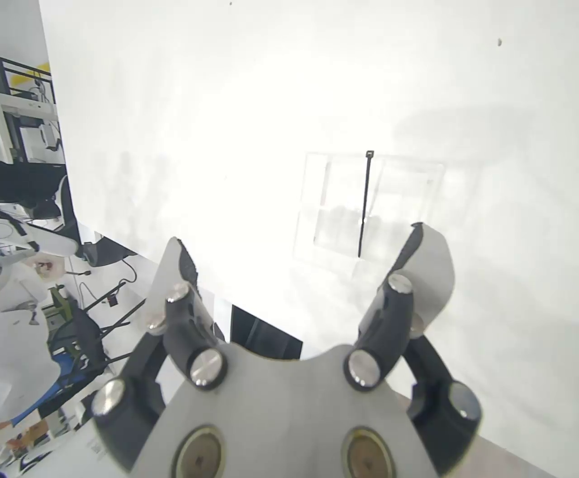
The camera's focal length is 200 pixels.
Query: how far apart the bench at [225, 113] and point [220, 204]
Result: 4 inches
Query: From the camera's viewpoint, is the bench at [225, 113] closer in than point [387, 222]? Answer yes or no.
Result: No
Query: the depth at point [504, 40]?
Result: 5 inches
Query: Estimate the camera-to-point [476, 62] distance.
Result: 5 inches
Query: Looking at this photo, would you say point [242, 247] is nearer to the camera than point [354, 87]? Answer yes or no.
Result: No
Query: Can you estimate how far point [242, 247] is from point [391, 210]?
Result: 8 inches
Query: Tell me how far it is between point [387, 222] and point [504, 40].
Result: 5 inches
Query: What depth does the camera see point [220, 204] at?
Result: 11 inches
